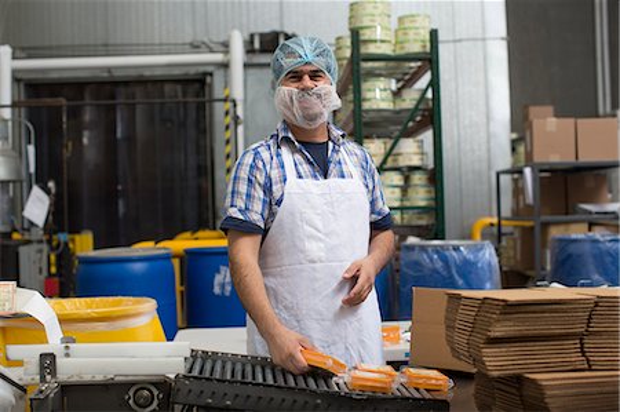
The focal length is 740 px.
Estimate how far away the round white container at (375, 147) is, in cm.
501.6
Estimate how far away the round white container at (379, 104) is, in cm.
486.3
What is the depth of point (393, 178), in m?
4.980
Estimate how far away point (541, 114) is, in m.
5.820
